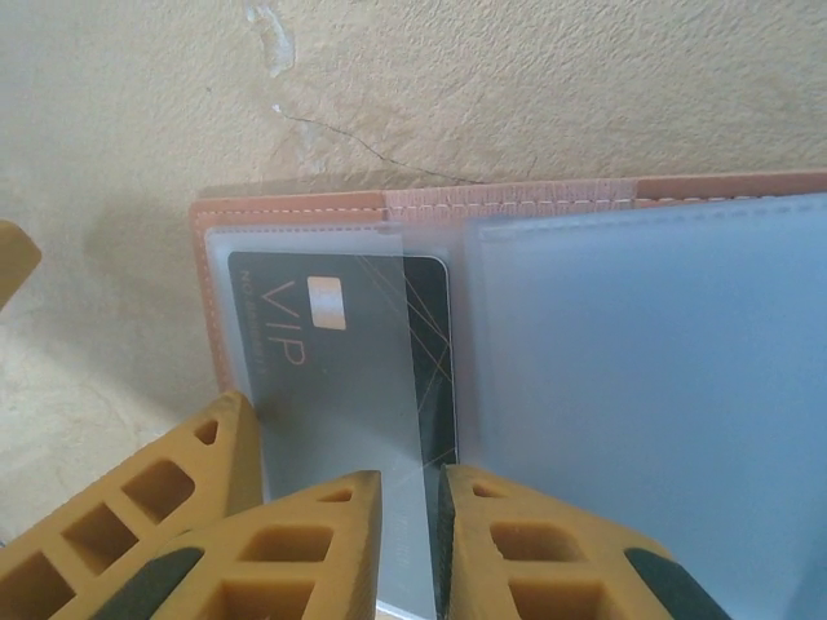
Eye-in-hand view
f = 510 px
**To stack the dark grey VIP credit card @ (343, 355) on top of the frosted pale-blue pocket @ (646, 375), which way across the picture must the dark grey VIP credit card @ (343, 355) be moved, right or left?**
Right.

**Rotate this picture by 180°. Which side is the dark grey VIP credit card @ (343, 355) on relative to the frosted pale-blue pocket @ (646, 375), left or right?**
Right.

